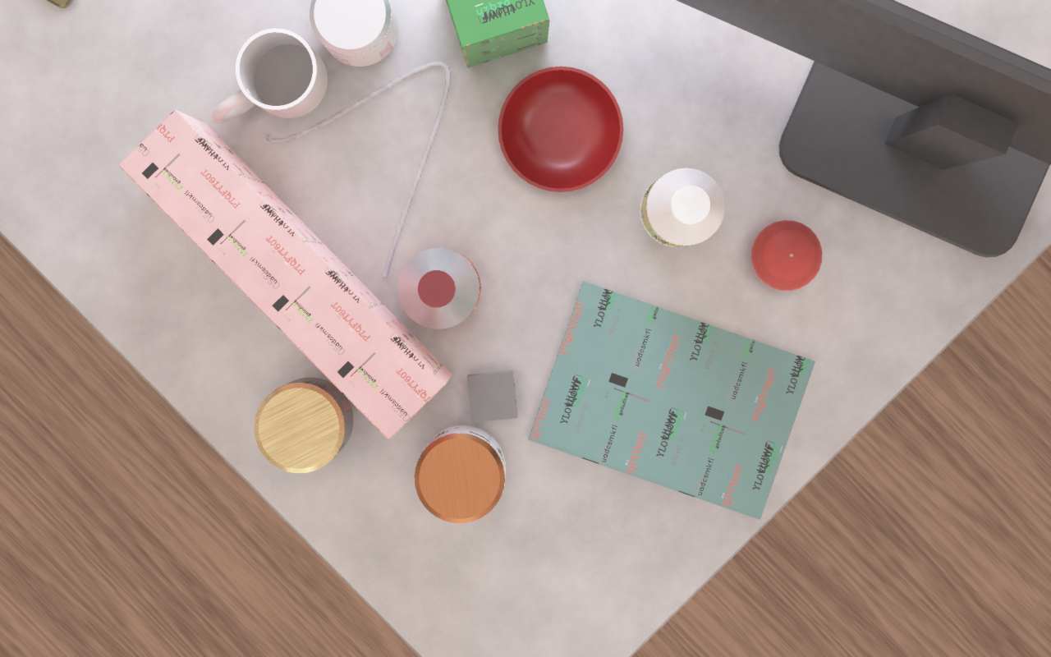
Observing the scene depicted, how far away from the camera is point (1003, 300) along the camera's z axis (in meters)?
2.87

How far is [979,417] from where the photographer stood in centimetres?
286.8

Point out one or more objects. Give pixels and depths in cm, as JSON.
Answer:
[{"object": "bowl", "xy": [560, 129], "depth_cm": 208.2}, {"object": "bottle", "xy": [439, 288], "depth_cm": 194.0}]

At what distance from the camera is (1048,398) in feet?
9.41

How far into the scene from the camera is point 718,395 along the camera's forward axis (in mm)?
2076

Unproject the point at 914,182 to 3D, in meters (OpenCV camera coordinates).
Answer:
(0.332, -0.124, 2.077)

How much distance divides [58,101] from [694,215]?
1.878 feet

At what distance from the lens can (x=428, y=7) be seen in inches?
82.02

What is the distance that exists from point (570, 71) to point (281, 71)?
248 mm

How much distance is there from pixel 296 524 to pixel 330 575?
0.79 meters

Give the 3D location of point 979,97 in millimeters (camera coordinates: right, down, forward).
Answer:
(331, -169, 1775)

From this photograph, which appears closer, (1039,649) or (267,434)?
(267,434)

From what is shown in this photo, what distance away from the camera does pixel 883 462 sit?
2869mm

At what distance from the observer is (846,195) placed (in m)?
2.08

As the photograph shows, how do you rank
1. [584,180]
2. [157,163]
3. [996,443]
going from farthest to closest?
[996,443], [584,180], [157,163]

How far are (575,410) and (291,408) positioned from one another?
0.824ft

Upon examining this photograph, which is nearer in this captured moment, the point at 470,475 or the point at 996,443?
the point at 470,475

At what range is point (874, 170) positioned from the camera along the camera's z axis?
2077 mm
